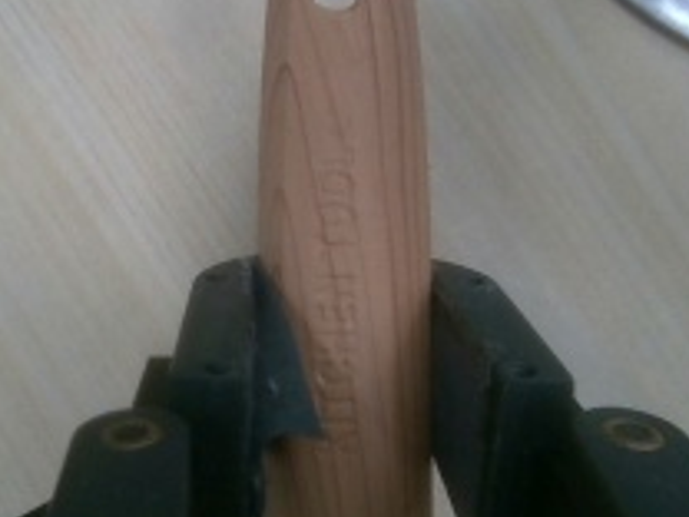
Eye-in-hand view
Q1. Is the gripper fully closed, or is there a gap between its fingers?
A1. It isn't fully closed, as its fingers are apart with a wooden handle between them.

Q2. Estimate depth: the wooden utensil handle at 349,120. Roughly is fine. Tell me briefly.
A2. Looks like 9 cm.

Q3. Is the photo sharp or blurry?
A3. The photo is somewhat blurry and low in detail.

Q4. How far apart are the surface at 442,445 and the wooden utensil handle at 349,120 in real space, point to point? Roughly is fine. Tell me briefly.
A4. Approximately 4 cm.

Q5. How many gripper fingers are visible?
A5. Two

